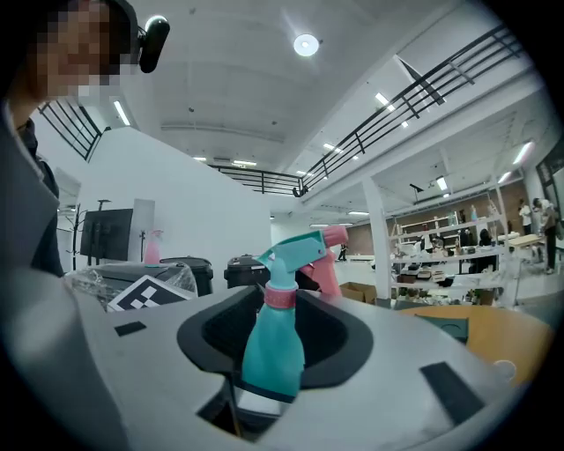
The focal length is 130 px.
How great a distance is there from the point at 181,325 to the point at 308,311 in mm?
74

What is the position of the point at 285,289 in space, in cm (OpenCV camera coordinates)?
(0.4, 5.0, 9.6)

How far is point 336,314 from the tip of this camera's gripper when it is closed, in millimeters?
60

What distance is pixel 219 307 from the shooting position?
0.063 m

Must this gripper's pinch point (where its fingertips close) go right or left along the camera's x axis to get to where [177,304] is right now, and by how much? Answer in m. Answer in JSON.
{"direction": "left", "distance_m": 0.050}

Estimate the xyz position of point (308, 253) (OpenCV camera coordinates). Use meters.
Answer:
(0.024, 0.024, 0.107)

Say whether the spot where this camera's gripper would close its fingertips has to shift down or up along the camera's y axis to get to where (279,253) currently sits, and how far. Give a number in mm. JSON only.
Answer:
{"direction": "up", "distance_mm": 30}

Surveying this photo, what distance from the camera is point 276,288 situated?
98 mm

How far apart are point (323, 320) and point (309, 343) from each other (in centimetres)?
3.4

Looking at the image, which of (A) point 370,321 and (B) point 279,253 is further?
(B) point 279,253

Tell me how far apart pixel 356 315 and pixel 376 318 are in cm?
1.0

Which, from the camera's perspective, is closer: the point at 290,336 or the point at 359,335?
the point at 359,335

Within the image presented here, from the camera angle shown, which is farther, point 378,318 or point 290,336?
point 290,336

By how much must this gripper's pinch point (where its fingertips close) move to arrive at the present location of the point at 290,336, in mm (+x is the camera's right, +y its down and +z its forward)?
(16, 39, -16)

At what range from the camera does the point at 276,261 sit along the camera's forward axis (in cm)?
10.4

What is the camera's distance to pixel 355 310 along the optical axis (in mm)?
59

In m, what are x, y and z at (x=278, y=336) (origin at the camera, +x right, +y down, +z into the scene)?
(-0.001, 0.092, 0.090)

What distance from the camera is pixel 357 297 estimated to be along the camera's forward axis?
1854 mm

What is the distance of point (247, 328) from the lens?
82 mm

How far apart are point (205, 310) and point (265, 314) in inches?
2.14

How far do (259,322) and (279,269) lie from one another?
50 mm

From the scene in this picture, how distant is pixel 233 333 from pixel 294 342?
57 millimetres

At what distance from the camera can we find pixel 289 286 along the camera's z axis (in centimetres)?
9.8

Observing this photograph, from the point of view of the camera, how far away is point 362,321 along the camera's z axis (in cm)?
5.0

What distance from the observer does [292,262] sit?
0.104 m
